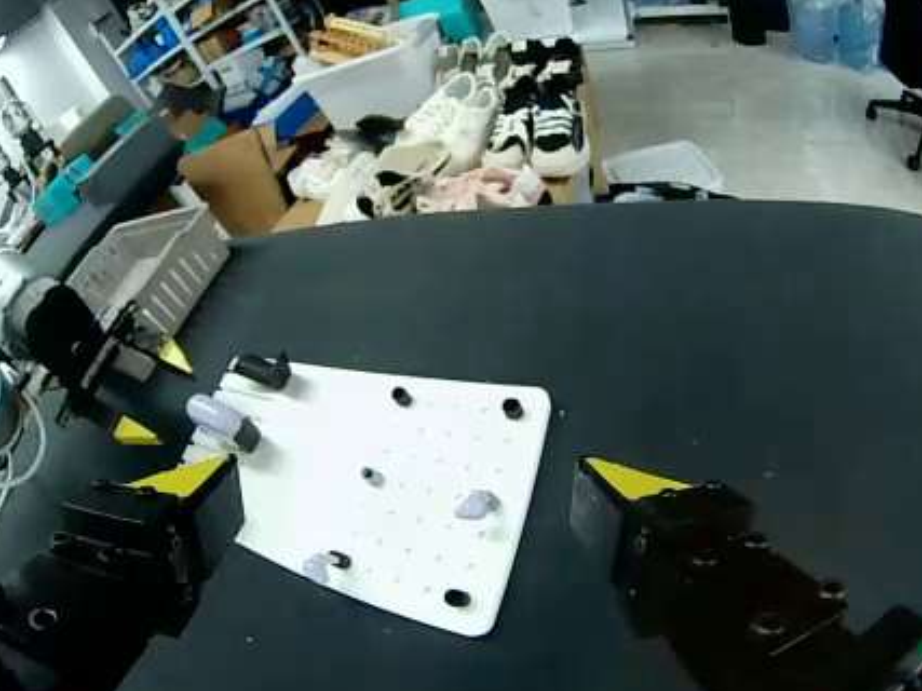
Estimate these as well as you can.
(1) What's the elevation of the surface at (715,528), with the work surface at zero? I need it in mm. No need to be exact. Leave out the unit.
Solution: 183
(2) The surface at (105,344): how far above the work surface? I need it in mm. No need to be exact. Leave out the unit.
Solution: 116
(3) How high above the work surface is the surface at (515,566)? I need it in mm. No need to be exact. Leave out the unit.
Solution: 0
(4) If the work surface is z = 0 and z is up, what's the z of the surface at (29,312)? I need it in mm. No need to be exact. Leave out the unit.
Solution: 194
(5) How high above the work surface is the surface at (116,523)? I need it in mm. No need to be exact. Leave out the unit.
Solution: 222
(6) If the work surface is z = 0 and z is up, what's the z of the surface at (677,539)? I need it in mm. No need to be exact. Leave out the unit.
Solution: 187
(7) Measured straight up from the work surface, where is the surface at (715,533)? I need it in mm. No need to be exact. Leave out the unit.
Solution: 183
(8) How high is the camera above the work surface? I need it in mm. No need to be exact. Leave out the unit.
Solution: 267
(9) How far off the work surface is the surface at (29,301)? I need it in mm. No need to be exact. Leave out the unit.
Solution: 198
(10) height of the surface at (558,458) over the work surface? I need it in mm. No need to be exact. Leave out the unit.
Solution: 0
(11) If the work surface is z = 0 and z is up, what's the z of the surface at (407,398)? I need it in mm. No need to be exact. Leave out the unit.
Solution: 16
